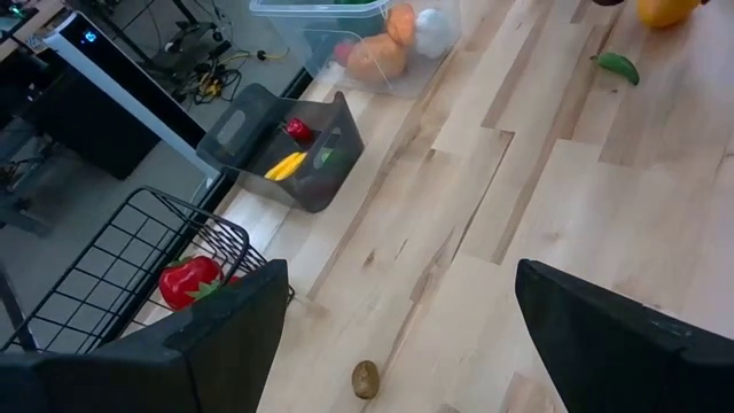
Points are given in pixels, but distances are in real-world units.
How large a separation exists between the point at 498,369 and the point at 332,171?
0.904ft

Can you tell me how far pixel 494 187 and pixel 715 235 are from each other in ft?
0.583

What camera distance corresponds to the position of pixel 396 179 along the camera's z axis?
1.458 feet

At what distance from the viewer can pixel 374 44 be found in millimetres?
450

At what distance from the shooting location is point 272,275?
9.3 cm

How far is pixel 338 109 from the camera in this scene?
0.432 metres

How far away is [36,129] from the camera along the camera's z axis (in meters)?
2.164

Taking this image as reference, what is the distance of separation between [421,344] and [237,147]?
385 millimetres

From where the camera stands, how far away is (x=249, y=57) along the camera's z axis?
268.0 cm

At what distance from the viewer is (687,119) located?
34.6 centimetres

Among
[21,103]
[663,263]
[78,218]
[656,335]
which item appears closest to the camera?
[656,335]

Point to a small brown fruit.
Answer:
(366, 379)

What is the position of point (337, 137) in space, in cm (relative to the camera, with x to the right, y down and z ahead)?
(-3.8, -8.6, 43.9)

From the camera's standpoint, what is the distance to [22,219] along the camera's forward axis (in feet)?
8.376

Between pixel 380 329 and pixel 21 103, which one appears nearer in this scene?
pixel 380 329

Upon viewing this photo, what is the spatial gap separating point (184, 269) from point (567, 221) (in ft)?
1.307

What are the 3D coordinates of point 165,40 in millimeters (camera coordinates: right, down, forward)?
(-1831, -1515, 3292)

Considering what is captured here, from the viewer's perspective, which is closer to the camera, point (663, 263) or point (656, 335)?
point (656, 335)
